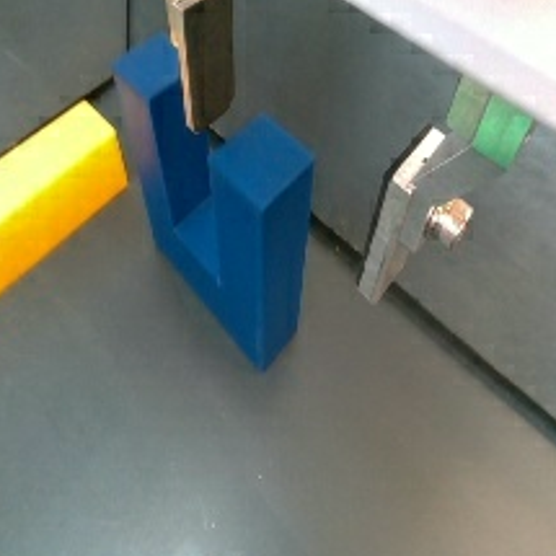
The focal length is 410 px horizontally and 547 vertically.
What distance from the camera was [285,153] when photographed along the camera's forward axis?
158 mm

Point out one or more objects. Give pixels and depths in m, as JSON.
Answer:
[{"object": "yellow bar", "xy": [14, 223], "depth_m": 0.229}]

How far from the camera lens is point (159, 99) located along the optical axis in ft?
0.58

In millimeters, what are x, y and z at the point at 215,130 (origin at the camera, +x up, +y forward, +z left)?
(84, 302, 47)

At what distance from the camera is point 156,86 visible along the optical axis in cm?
17.5

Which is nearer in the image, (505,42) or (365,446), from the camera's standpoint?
(505,42)

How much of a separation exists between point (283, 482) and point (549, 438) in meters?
0.14

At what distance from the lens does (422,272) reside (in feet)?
0.78

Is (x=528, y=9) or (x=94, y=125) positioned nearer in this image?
(x=528, y=9)

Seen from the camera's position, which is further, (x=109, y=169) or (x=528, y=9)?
(x=109, y=169)

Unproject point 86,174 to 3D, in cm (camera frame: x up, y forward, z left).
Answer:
(5.0, 25.5, 12.4)

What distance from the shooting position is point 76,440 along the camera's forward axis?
205mm

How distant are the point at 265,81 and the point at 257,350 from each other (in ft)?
0.49

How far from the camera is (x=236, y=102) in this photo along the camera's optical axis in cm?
29.6

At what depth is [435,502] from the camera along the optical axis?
0.20 meters

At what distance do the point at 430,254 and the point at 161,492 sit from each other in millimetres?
174

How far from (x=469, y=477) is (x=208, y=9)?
201 millimetres

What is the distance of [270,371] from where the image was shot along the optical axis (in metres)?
0.23
